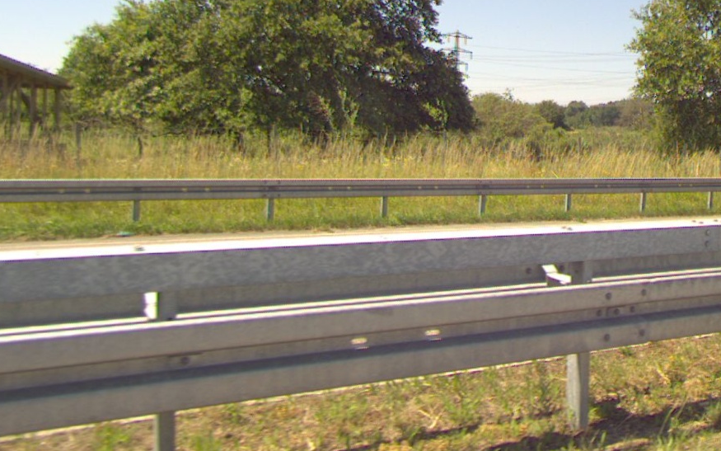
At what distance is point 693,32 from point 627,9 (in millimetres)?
5391

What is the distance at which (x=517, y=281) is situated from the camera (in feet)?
14.3

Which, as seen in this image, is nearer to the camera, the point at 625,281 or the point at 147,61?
the point at 625,281

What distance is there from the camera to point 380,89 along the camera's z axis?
34023 millimetres

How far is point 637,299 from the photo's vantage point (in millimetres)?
3974

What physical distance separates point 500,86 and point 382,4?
31.7 metres

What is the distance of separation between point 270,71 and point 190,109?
4.04 metres

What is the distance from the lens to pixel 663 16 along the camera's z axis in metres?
29.3

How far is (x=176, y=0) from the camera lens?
34.7 m

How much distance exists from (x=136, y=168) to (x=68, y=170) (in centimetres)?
129

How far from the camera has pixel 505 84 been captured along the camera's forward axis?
68617 mm

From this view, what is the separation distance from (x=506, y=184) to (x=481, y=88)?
202 feet

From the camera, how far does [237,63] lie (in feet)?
108

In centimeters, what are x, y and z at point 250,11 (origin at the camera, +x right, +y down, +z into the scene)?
(-423, -810, 3271)

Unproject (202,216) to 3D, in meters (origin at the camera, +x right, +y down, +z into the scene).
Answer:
(-2.34, -0.16, 13.17)

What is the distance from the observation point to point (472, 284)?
427 cm

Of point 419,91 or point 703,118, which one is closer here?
point 703,118

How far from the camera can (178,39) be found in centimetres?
3614

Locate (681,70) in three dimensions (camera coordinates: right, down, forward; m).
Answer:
(11.39, -5.23, 27.18)

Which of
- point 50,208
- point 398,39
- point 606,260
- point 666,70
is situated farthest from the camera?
point 398,39

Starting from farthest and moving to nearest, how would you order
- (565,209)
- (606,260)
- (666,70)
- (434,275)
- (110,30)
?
(110,30) → (666,70) → (565,209) → (606,260) → (434,275)

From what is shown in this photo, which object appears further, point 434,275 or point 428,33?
point 428,33

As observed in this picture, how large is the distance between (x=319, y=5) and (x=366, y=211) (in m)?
21.5
